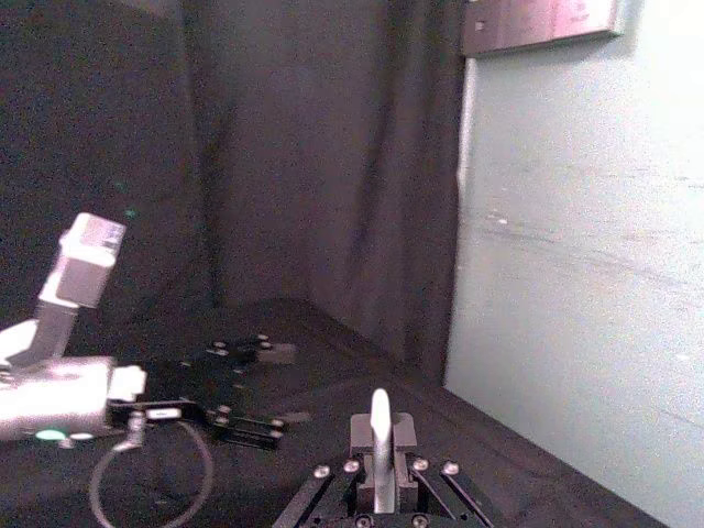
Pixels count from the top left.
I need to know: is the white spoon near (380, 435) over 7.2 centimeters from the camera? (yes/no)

yes

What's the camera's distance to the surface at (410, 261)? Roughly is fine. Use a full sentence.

The distance from the camera to the surface at (410, 261) is 90 centimeters.

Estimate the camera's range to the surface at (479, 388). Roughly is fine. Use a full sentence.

The surface at (479, 388) has a depth from the camera of 91 centimeters.

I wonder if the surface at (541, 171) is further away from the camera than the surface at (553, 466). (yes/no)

yes

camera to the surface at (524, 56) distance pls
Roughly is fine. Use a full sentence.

The z-distance from the camera to the surface at (524, 56) is 73 centimeters.

